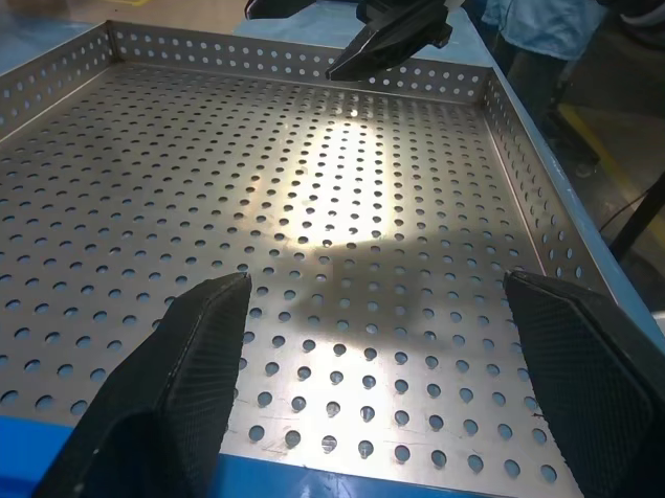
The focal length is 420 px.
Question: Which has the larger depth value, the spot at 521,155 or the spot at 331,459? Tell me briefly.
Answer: It's the spot at 521,155.

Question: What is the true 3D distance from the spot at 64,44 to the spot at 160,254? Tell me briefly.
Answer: Roughly 27.9 centimeters.

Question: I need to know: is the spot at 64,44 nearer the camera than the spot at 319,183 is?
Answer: nope

